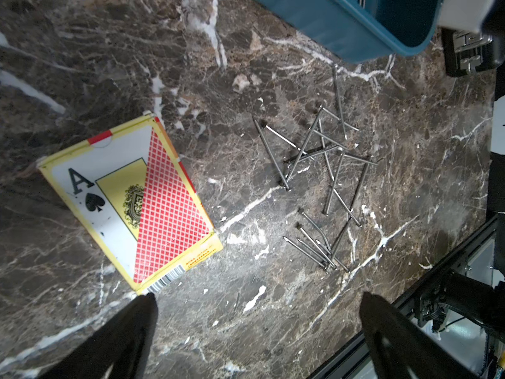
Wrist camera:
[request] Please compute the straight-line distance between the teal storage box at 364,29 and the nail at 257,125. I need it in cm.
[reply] 11.0 cm
